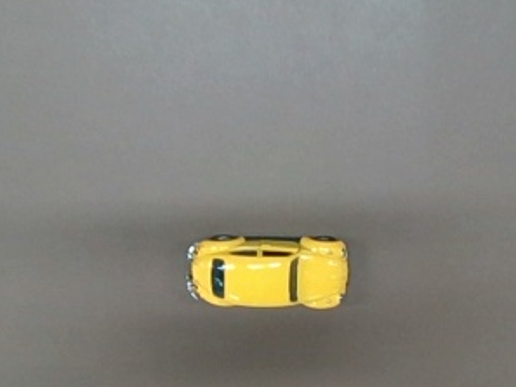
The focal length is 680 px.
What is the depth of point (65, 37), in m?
0.44
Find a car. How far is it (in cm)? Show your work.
Pixel: (268, 275)
Edges: (188, 273), (348, 273)
Apparent size = 348 - 188 = 160 px
Actual size: about 10.8 cm
Depth = focal length * actual size / apparent size = 680 * 10.8 / 160 = 45.9 cm
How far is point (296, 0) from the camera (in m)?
0.44
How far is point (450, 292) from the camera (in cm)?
47.2
